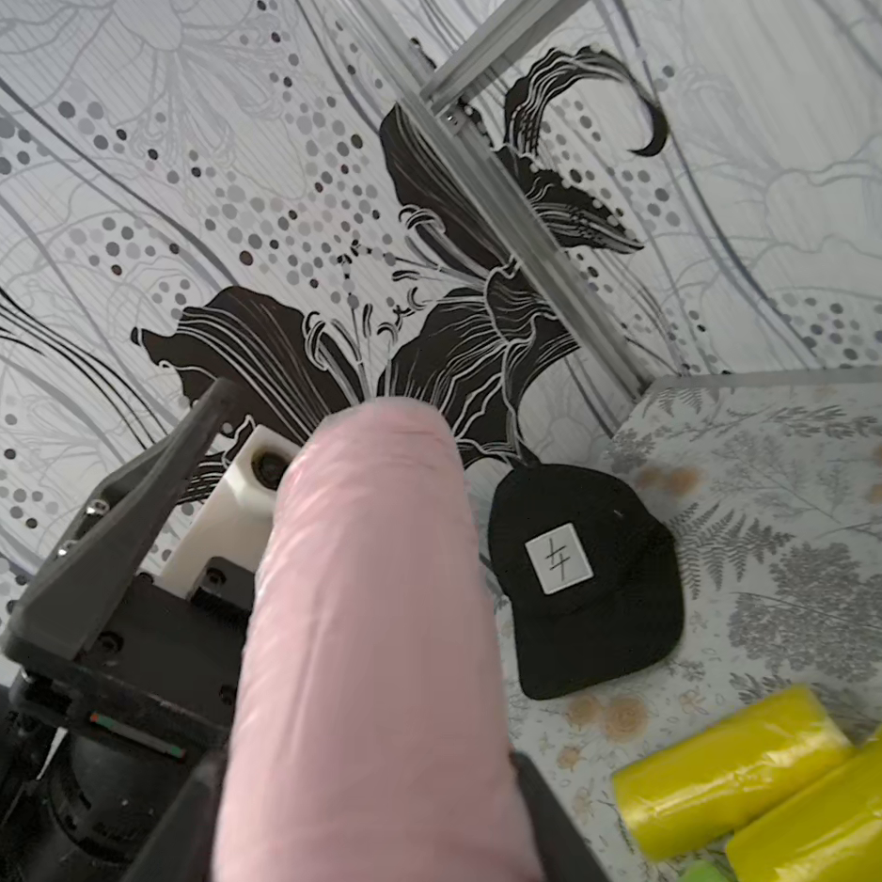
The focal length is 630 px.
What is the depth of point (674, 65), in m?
0.515
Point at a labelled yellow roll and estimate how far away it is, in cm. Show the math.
Position in the image: (696, 789)
Endpoints: (626, 825), (834, 723)
Span in the image = √((834 - 626)² + (825 - 723)²) = 232 px
True span ≈ 13.3 cm
Distance from the camera = focal length · true span / span in the image = 630 · 13.3 / 232 = 36.1 cm
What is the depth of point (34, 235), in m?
0.590
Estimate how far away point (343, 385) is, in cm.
70.9
